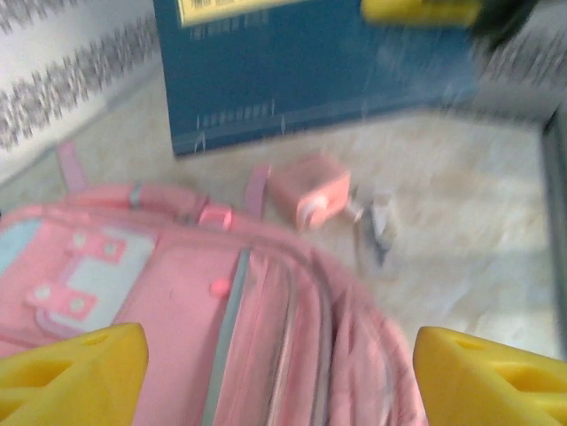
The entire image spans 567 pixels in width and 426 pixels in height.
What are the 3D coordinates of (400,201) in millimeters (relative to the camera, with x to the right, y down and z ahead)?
(155, -19, 438)

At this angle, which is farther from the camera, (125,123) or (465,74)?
(125,123)

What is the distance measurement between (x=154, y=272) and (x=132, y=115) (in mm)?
417

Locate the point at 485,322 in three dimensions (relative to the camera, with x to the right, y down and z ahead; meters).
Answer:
(0.195, 0.100, 0.323)

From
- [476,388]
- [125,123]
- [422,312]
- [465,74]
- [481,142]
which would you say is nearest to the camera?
[476,388]

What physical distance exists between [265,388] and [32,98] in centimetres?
55.7

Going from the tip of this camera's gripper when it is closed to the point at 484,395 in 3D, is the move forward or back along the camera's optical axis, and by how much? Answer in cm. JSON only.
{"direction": "back", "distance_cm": 2.9}

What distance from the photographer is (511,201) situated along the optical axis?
425mm

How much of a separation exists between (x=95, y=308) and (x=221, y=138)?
19.7 cm

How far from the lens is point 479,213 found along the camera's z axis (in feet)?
1.362

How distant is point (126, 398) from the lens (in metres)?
0.084

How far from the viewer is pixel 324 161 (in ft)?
1.365

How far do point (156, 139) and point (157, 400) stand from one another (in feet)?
1.413

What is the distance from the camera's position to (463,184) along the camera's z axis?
451 mm

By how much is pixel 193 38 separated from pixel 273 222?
24.5 cm

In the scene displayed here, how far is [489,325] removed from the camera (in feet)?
1.055

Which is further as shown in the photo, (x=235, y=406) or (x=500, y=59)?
(x=500, y=59)

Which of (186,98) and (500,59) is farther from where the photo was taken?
(500,59)

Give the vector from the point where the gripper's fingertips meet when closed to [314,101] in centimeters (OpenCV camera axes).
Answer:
(2.1, -10.2, 11.3)

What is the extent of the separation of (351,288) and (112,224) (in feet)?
0.818

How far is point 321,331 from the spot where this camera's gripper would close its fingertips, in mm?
178

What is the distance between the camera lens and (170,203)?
1.325ft

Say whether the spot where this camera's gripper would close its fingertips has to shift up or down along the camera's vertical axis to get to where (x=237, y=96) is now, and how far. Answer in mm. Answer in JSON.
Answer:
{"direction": "up", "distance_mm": 107}

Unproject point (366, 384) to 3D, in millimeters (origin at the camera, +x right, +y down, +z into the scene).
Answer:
(58, 111, 228)

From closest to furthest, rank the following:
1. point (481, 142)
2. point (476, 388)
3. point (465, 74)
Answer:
1. point (476, 388)
2. point (465, 74)
3. point (481, 142)

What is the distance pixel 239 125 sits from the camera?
0.691 ft

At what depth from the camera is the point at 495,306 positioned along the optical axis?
0.334m
